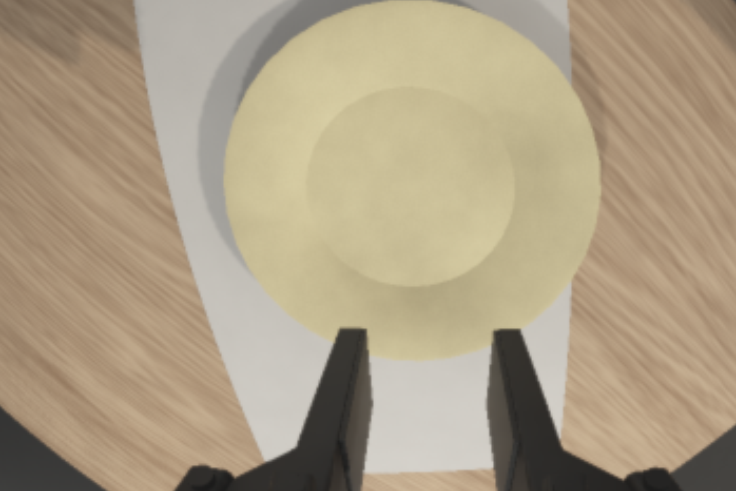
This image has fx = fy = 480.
Up or down, and how much, to bring the fingers in line with point x=633, y=116 in the wrist camera picture? (in mm)
Answer: In end-effector coordinates, the vertical delta from the gripper's pointing axis to point x=633, y=116 is 45 millimetres up.
Up or down, and how much, to bring the fingers in line with the plate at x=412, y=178 in the wrist camera picture? (in mm)
Answer: In end-effector coordinates, the vertical delta from the gripper's pointing axis to the plate is 13 millimetres up.
Up or down, and how much, to bring the fingers in line with point x=30, y=140 in the wrist camera picture? (in mm)
Answer: In end-effector coordinates, the vertical delta from the gripper's pointing axis to point x=30, y=140 is 50 millimetres up.
